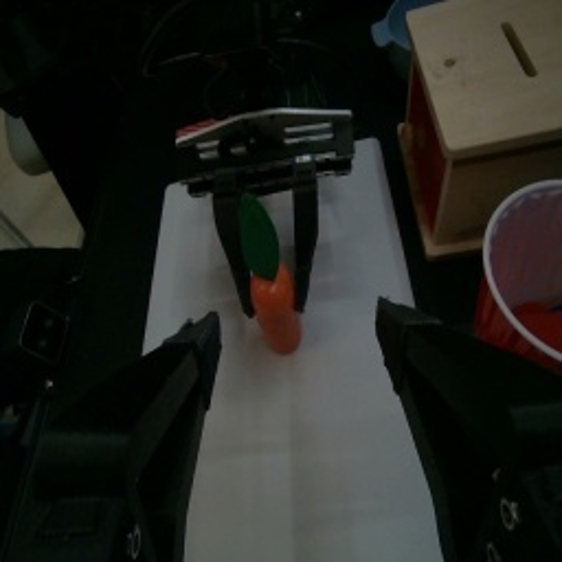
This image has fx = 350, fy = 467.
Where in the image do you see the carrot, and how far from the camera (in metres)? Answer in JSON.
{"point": [273, 310], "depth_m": 0.268}
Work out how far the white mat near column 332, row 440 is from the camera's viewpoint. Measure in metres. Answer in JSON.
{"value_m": 0.272}
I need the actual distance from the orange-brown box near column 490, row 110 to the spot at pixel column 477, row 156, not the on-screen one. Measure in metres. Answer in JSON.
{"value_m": 0.028}
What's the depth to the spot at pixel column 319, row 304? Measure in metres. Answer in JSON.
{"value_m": 0.330}
